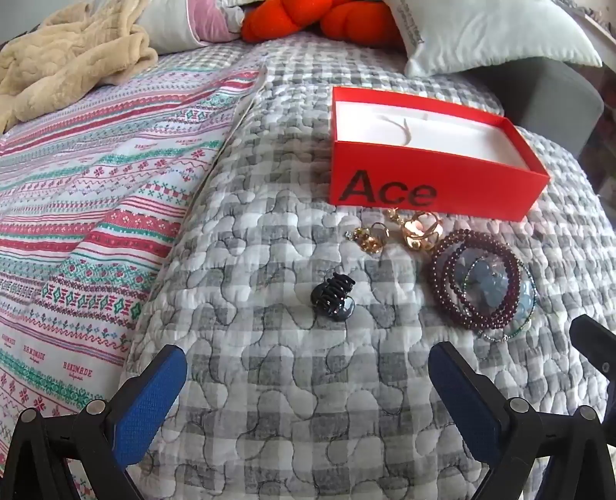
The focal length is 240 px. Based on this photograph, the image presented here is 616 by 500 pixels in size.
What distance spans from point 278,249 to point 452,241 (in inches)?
4.66

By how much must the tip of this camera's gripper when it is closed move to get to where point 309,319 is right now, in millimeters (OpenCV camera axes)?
(1, 0, 29)

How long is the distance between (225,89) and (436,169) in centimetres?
37.2

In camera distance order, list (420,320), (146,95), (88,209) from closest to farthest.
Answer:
(420,320) < (88,209) < (146,95)

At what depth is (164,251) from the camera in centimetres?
25.8

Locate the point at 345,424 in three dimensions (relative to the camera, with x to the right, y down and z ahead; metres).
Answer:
(0.019, 0.084, 0.126)

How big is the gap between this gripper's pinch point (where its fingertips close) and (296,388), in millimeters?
34

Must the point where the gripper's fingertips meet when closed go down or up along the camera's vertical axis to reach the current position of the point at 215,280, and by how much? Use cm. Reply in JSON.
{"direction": "up", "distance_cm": 2.1}

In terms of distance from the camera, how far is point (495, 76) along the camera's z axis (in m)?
0.381

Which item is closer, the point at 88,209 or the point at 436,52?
the point at 88,209

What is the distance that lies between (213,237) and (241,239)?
0.023m

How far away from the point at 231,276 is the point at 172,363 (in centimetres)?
9.0

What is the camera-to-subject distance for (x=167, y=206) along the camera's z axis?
28.2cm

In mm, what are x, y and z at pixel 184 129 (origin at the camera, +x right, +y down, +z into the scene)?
(-188, -196, 365)

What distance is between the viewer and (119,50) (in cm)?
40.2

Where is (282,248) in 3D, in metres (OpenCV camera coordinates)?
(-0.018, -0.007, 0.188)

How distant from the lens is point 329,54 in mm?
467

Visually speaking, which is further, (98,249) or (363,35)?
(363,35)

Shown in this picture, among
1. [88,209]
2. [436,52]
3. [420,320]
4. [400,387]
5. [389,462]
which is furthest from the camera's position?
[436,52]

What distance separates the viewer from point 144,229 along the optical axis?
0.261m

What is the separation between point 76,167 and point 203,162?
0.282 m

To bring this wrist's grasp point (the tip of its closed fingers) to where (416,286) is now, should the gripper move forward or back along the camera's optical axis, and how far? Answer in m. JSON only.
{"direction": "forward", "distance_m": 0.042}

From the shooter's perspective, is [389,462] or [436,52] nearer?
[389,462]

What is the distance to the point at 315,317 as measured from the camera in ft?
0.524

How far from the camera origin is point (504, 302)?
154 millimetres

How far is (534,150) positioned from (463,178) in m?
0.246

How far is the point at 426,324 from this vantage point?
158mm
